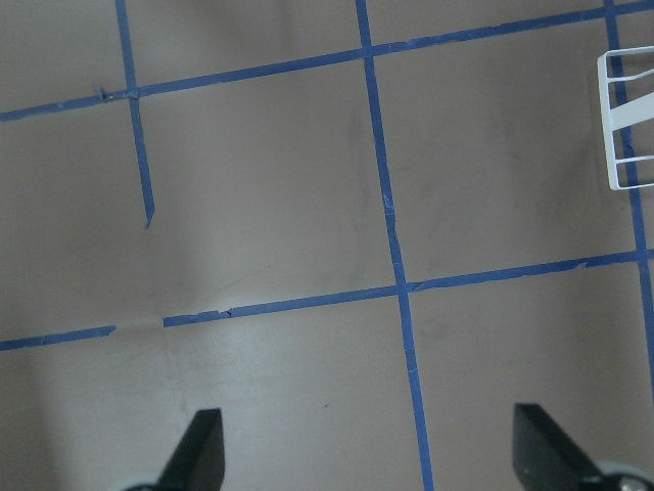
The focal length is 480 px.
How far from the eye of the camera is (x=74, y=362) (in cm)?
50.4

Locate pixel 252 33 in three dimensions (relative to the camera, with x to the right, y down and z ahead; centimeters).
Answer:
(-7.7, -21.4, 47.8)

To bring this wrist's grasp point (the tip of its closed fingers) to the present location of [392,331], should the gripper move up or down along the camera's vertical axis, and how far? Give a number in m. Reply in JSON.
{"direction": "down", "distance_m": 0.030}

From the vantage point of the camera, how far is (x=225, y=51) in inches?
18.92

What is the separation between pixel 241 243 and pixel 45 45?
291mm

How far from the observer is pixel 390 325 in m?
0.483

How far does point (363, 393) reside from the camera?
488mm

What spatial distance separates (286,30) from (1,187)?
0.342 m

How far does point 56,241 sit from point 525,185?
0.485m

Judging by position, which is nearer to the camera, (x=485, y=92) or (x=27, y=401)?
(x=485, y=92)

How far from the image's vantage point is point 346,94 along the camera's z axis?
1.559 ft

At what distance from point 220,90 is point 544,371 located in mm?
433

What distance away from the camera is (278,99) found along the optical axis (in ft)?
1.573

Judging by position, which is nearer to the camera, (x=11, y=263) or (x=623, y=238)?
(x=623, y=238)

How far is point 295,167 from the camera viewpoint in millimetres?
481

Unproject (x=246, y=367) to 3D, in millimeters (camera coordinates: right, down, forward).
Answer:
(-86, 127, 494)

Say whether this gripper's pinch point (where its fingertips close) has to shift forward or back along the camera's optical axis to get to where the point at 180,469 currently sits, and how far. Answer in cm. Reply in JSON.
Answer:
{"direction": "back", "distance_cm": 4.8}

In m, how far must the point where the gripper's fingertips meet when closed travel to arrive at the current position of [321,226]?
0.332

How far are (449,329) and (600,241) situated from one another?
6.74 inches

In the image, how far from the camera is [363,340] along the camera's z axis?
48.6 cm

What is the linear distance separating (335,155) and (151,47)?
0.219 m

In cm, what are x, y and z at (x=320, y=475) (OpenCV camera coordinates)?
(-0.9, 23.9, 49.5)

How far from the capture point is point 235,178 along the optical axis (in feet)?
1.593

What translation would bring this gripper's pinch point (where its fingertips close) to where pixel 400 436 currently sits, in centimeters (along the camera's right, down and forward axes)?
(6.1, 13.8, 32.8)
